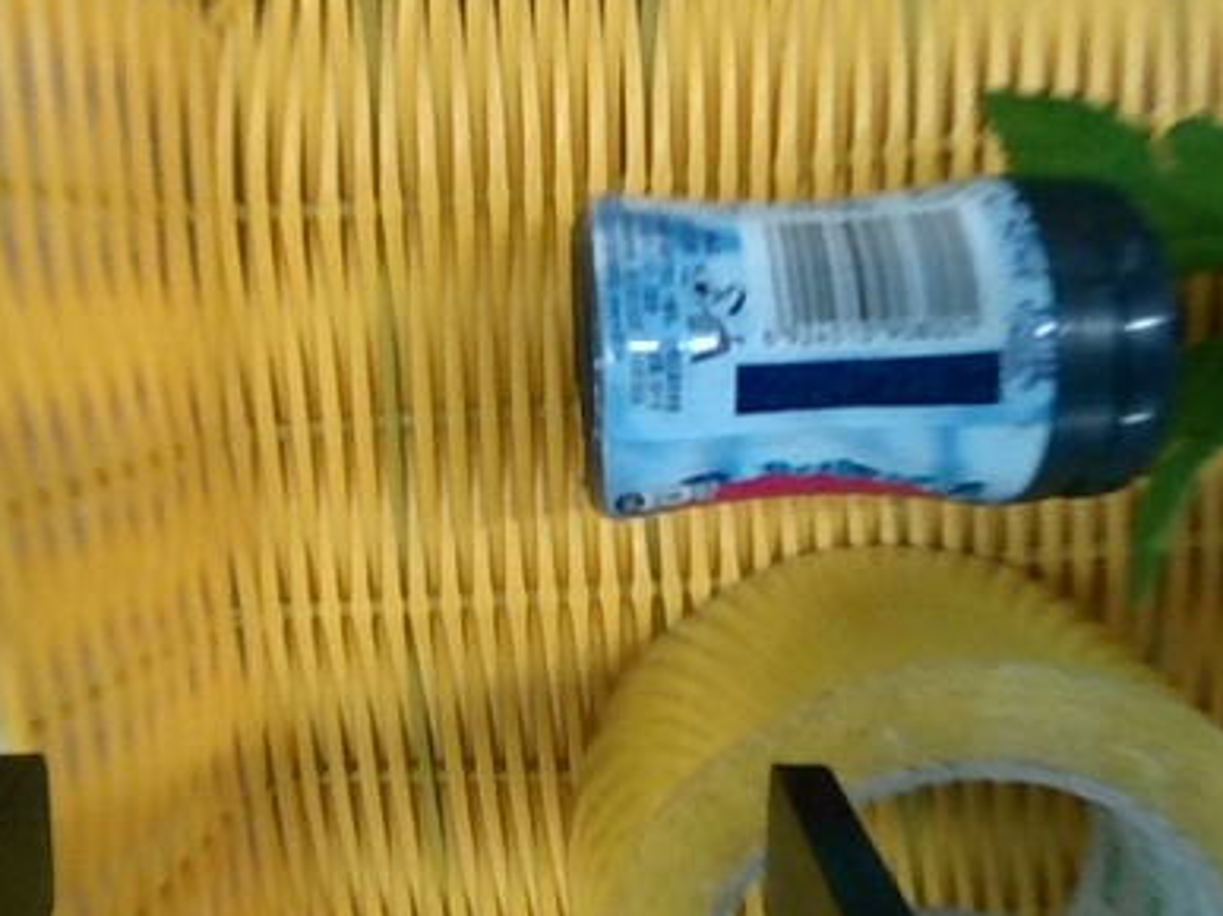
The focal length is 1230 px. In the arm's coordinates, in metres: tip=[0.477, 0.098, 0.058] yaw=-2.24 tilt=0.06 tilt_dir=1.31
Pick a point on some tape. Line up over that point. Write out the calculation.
Tape: at (905, 715)
Going straight down, the gripper lands at: (453, 646)
Offset right in the image ≈ 0.066 m
Offset up in the image ≈ 0.009 m, ignoring height (the point only appears below the landing spot because of the viewpoint)
Image right, in the arm's axes = (cos(yaw), sin(yaw)) = (cos(-2.24), sin(-2.24)) = (-0.620, -0.784)
Image up, in the arm's axes = (-sin(yaw), cos(yaw)) = (0.784, -0.620)
Move = offset right * image right + offset up * image up = 0.066 * (-0.620, -0.784) + 0.009 * (0.784, -0.620) = (-0.034, -0.057) m
Target = tip + move = (0.477, 0.098) + (-0.034, -0.057) = (0.443, 0.041) m
Distance to move = sqrt((-0.034)^2 + (-0.057)^2) = 0.066 m
Lined up before the move (within 0.02 m)? 0.066 >= 0.02, so no
